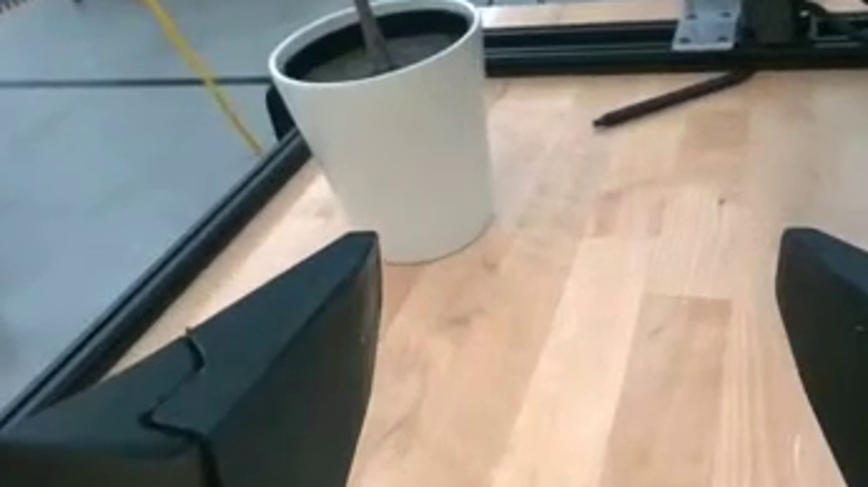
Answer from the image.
> After going 0.2 m forward, am I still short of the white pot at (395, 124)? Write 1 for yes and 0 for no.
1
> Camera view: the white pot left or right of the gripper?
Left
